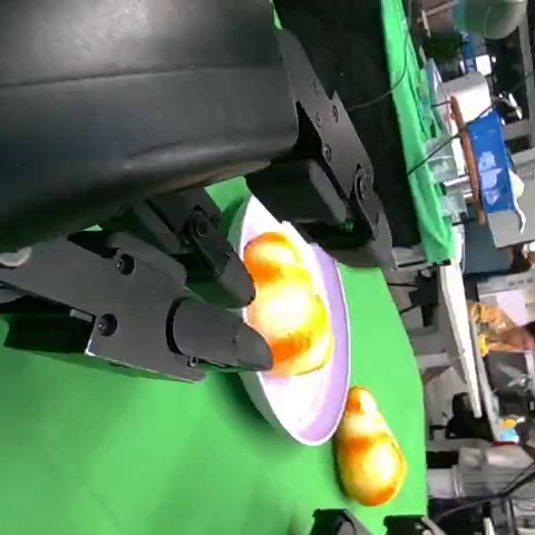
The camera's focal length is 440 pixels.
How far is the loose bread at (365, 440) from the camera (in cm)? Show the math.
Real size ≈ 10.3 cm
Opposite edges: (354, 387), (380, 504)
Size in the image = sqrt((380 - 354)^2 + (504 - 387)^2) = 120 px
Depth = focal length * real size / size in the image = 440 * 10.3 / 120 = 37.8 cm
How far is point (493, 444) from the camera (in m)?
2.592
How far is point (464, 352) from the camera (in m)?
1.299
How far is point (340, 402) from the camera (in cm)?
37.1
